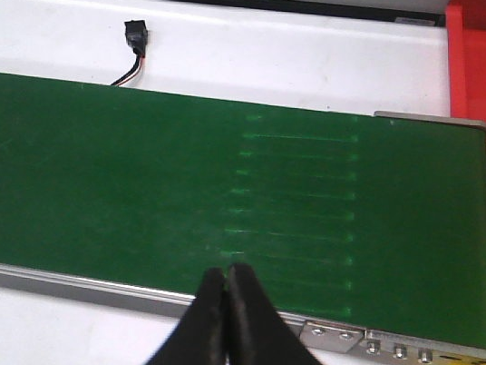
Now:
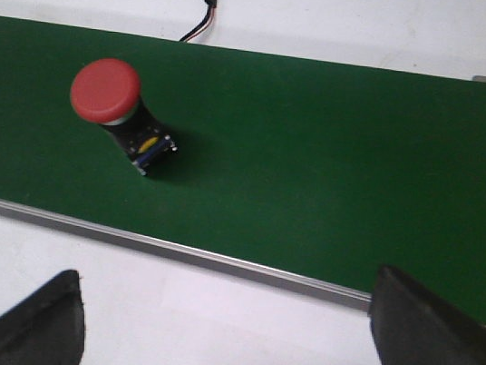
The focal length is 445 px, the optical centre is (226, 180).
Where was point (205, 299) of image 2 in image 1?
[135, 342]
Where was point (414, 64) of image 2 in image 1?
[328, 106]
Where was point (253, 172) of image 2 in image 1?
[178, 206]
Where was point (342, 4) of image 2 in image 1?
[261, 55]
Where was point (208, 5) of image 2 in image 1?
[136, 55]
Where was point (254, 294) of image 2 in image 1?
hidden
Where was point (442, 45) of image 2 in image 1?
[351, 89]
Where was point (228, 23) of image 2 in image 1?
[157, 71]
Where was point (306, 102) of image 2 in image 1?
[228, 138]
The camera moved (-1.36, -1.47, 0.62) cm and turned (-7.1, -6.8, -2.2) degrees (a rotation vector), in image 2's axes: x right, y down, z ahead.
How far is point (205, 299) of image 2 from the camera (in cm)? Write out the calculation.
In image 1: (135, 342)
Lens distortion: small
Without the rotation = (135, 342) rotated by (7.1, 6.8, 2.2) degrees = (186, 277)
Disparity in y = 277 − 299 = -22 px
Pixels from centre = 277 − 180 = 97 px
Depth = (focal length × move down − pixels from centre × move ahead) ÷ disparity = (445 × (-1.47) − 97 × 0.62) ÷ (-22) = (-654.15 − 60.14) ÷ (-22) = -714.29 ÷ (-22) = 32.5 cm
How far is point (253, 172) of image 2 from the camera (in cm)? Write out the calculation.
In image 1: (178, 206)
Lens distortion: small
Without the rotation = (178, 206) rotated by (7.1, 6.8, 2.2) degrees = (231, 150)
Disparity in x = 231 − 253 = -22 px
Pixels from centre = 231 − 226 = 5 px
Depth = (focal length × move right − pixels from centre × move ahead) ÷ disparity = (445 × (-1.36) − 5 × 0.62) ÷ (-22) = (-605.2 − 3.1) ÷ (-22) = -608.3 ÷ (-22) = 27.6 cm
